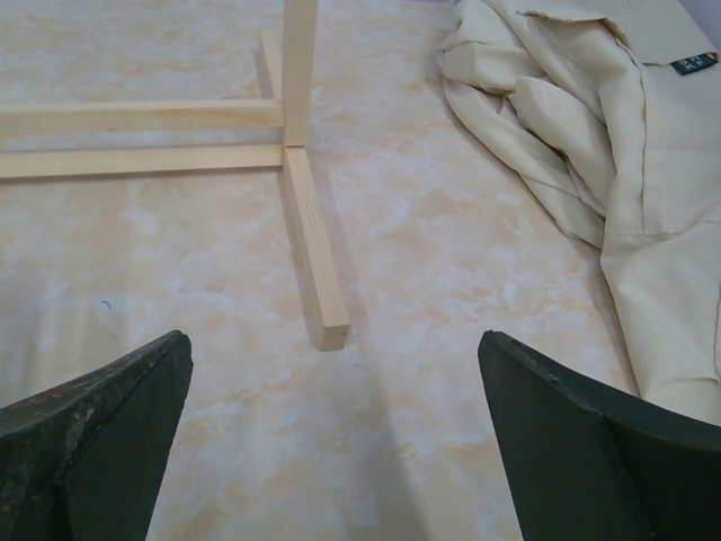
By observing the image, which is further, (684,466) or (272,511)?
(272,511)

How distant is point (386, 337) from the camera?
0.804 feet

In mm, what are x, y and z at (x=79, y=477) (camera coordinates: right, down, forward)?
(-50, 37, 84)

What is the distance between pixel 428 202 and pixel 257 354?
5.89 inches

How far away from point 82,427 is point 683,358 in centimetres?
26.2

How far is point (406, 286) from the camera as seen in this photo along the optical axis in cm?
26.7

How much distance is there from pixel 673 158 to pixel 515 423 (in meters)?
0.222

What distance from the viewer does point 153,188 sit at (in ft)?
0.934

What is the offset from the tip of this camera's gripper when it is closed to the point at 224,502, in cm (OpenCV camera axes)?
(-4.6, 6.9, 3.8)

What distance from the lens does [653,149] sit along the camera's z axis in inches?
10.58

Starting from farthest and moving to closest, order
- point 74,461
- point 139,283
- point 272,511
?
point 139,283 > point 272,511 > point 74,461

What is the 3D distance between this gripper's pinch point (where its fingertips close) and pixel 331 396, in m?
0.081

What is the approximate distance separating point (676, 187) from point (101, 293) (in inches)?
12.01

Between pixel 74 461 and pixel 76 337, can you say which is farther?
pixel 76 337

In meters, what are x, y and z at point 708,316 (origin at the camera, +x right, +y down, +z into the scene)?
(0.177, 0.023, 0.249)

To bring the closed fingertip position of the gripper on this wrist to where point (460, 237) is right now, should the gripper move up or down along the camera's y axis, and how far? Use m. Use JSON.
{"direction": "up", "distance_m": 0.042}

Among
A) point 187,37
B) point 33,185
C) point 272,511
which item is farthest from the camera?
point 187,37

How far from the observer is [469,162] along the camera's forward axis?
13.58 inches

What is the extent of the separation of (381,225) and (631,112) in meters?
0.154

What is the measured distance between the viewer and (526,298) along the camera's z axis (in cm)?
27.4

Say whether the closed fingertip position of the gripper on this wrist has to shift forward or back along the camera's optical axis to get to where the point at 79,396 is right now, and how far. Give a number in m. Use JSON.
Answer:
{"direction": "back", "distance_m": 0.058}

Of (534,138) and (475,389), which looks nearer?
(475,389)

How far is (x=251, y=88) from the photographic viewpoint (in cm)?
36.3

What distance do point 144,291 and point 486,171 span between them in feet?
0.766

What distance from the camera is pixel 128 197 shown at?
0.911ft

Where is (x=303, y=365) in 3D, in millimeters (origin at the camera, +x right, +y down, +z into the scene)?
(-27, 45, 228)

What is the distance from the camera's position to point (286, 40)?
0.248m
